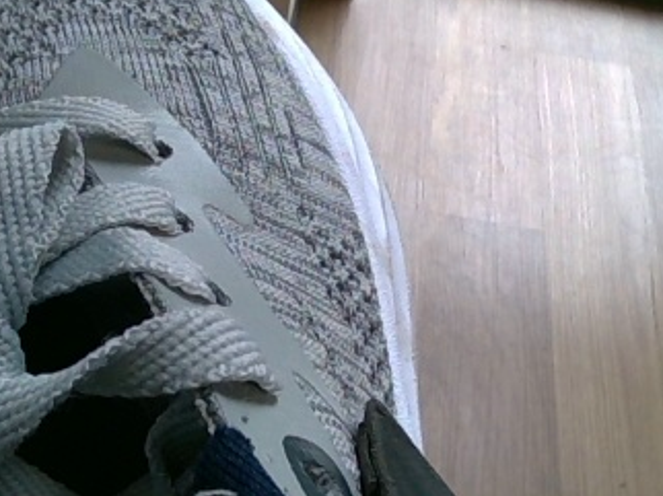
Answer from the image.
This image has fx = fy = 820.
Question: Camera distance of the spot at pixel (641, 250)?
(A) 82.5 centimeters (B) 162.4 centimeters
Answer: (A)

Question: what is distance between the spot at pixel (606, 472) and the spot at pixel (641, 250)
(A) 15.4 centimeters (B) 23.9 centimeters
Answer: (B)

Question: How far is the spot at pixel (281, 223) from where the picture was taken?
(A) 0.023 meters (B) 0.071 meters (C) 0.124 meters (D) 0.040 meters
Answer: (C)

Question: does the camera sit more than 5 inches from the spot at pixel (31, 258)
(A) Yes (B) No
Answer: (B)

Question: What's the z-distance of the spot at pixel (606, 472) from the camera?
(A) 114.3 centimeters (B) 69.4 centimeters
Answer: (B)

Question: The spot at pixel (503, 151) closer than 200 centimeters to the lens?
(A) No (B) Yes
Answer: (B)

